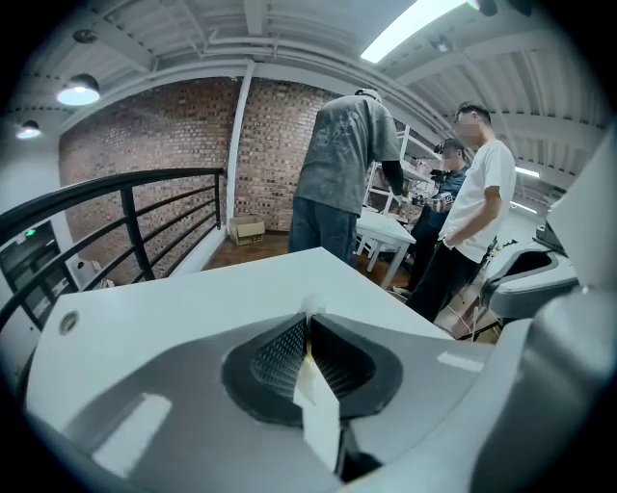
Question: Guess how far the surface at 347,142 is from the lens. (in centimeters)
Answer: I'd estimate 55.7 centimeters.

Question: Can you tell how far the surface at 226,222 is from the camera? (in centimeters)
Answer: Close to 213.5 centimeters.

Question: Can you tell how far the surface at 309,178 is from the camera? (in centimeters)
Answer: Estimated at 65.0 centimeters.

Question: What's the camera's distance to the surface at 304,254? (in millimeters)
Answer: Depth: 456 millimeters.

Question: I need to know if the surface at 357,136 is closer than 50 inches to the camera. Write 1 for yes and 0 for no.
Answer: 1

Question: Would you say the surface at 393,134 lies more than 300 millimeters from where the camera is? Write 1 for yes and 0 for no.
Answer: 1

